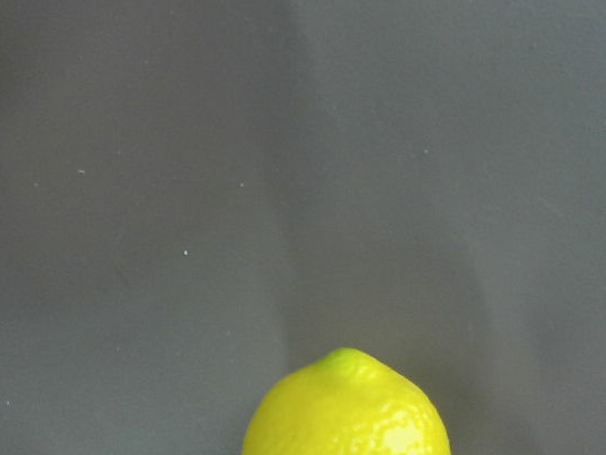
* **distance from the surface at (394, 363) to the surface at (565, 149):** 9.5 cm
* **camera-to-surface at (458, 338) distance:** 18.3 cm
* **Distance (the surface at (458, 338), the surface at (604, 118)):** 9.1 cm
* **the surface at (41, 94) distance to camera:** 19.5 cm
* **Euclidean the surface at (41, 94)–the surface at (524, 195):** 17.9 cm
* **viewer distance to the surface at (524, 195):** 18.0 cm
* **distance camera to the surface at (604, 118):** 17.7 cm
